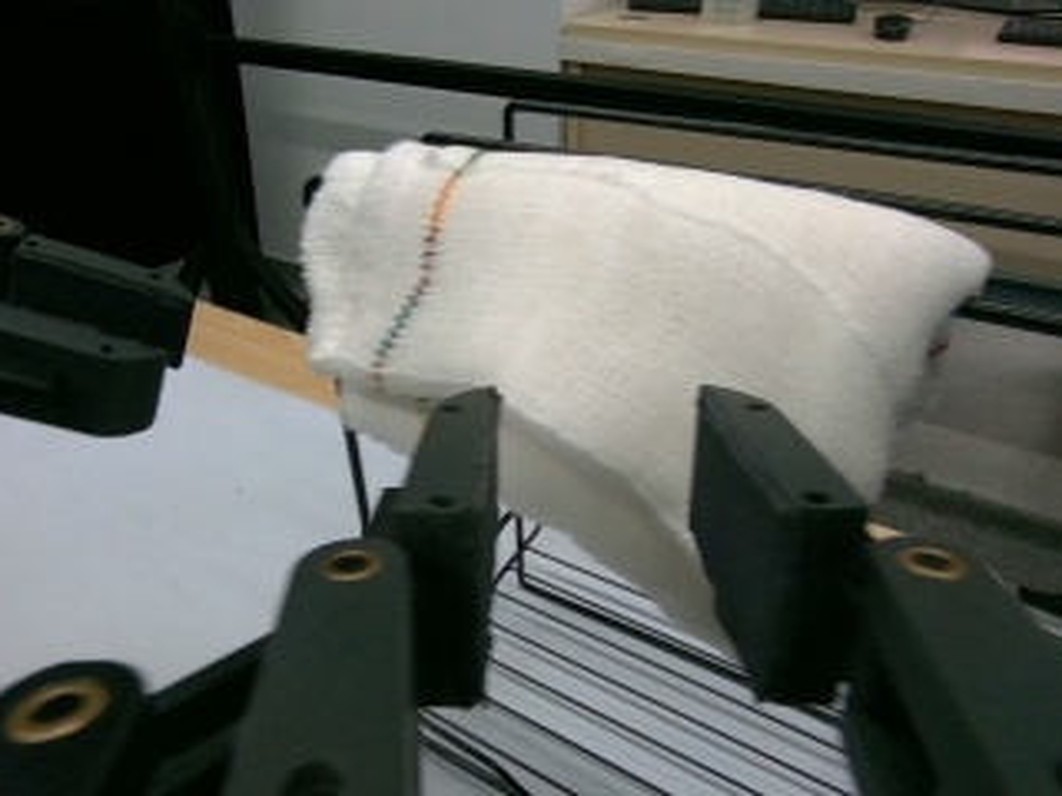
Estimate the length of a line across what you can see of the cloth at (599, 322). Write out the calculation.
Real size ~ 14.3 cm
Endpoints: (322, 186), (885, 463)
Size in the image = sqrt((885 - 322)**2 + (463 - 186)**2) = 627 px
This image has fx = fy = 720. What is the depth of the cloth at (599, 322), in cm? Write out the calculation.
Depth = focal length * real size / size in the image = 720 * 14.3 / 627 = 16.4 cm
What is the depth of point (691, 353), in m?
0.15
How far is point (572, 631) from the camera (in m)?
0.39
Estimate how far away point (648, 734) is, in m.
0.34
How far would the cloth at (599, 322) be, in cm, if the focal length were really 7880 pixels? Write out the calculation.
Depth = focal length * real size / size in the image = 7880 * 14.3 / 627 = 179.7 cm
